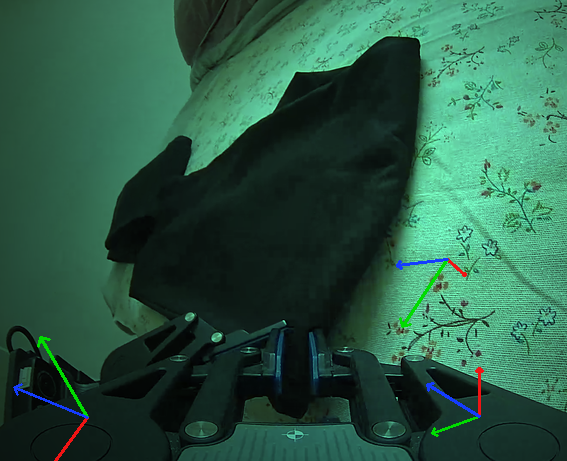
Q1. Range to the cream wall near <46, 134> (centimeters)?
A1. 120.4

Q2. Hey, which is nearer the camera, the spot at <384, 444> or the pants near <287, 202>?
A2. spot at <384, 444>

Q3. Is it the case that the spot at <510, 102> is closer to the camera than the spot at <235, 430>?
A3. nope

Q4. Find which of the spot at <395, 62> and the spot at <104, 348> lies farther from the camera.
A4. spot at <104, 348>

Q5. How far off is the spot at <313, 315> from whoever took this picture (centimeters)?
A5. 14.8

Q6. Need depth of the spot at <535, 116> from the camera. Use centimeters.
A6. 13.8

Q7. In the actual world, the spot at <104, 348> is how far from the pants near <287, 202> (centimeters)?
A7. 148.7

